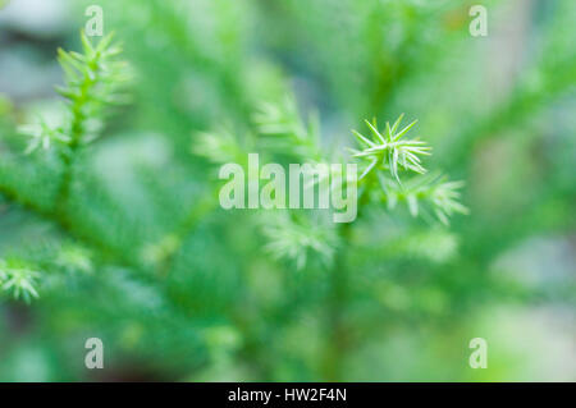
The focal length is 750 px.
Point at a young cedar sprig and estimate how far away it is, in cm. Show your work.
Pixel: (83, 95)
Endpoints: (46, 149), (112, 35)
Span in the image = sqrt((112 - 46)**2 + (149 - 35)**2) = 132 px
Real span ~ 3.7 cm
Depth = focal length * real span / span in the image = 750 * 3.7 / 132 = 21.0 cm
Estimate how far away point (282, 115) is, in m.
0.221
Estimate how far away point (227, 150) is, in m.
0.225
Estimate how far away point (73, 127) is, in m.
0.213
